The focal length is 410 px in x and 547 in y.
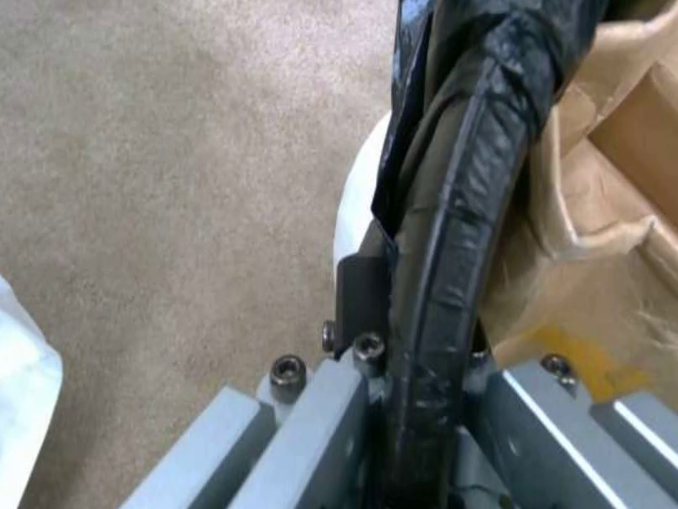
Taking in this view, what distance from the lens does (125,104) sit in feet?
1.880

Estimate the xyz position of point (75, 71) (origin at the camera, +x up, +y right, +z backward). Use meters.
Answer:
(0.189, -0.362, -0.574)

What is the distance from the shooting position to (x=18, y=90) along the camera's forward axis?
539 millimetres

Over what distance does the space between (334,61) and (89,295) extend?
0.470 meters

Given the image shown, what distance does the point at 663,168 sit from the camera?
113 mm

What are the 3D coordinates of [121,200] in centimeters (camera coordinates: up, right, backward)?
(5.0, -26.8, -51.3)

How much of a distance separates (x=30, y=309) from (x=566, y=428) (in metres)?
0.515

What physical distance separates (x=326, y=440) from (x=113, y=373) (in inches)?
16.96

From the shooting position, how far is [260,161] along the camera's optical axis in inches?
23.25

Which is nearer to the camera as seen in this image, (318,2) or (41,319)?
(41,319)

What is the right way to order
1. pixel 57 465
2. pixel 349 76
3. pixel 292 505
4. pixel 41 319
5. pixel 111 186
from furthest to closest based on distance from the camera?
pixel 349 76 → pixel 111 186 → pixel 41 319 → pixel 57 465 → pixel 292 505

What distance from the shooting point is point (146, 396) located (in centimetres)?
43.1

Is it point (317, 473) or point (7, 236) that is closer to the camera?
point (317, 473)

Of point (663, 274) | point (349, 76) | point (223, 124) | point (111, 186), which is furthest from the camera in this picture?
point (349, 76)

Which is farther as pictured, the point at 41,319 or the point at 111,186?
the point at 111,186

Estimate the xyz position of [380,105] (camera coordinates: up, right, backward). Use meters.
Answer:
(0.193, 0.071, -0.703)

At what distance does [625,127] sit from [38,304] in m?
0.521

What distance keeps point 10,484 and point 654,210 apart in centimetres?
37.2

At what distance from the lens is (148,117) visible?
573 mm

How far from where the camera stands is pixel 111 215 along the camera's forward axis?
1.648 ft

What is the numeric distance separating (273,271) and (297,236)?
0.172 ft

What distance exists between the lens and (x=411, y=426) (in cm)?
8.4

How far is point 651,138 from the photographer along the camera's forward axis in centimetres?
11.2
